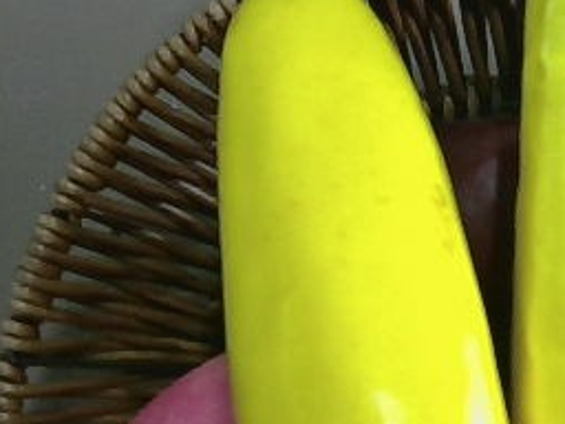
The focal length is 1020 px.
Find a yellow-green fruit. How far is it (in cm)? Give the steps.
Pixel: (369, 405)
Edge pixels: (231, 355), (484, 318)
Size in pixels = sqrt((484 - 231)^2 + (355 - 318)^2) = 256 px
True size ≈ 4.0 cm
Distance from the camera = focal length * true size / size in pixels = 1020 * 4.0 / 256 = 15.9 cm
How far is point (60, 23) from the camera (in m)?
0.274
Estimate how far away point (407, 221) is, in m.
0.158
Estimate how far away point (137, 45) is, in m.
0.270
